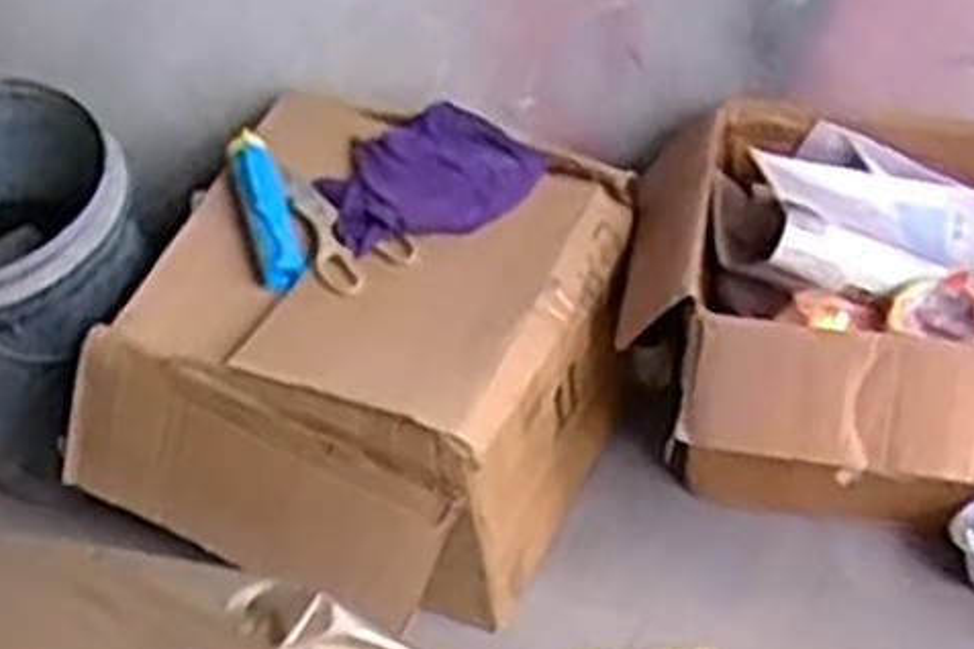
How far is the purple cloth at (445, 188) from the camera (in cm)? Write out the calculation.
Edges: (341, 244), (540, 150)
Physical size ≈ 22.3 cm
Size in pixels = sqrt((540 - 341)^2 + (244 - 150)^2) = 220 px
Focal length ≈ 1520 px
Distance from the camera = focal length * physical size / size in pixels = 1520 * 22.3 / 220 = 154.1 cm
